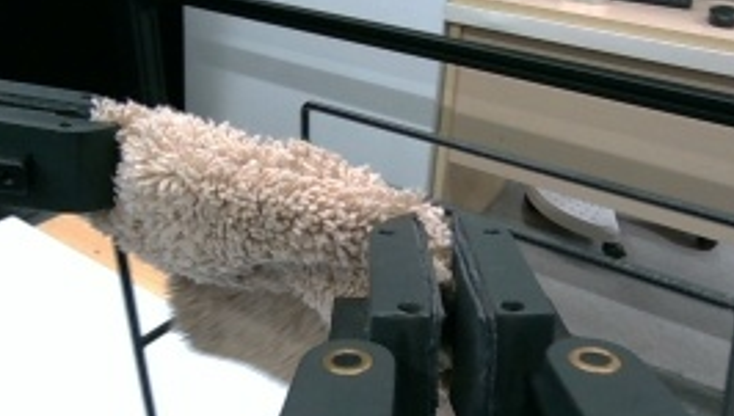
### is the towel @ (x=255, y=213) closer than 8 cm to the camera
no

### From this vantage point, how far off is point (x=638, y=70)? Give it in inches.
47.3 in

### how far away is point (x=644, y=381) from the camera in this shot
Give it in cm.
6.4 cm

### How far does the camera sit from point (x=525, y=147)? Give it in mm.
1439 mm

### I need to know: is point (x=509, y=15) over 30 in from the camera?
yes

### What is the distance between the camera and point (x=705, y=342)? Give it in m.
1.569 m

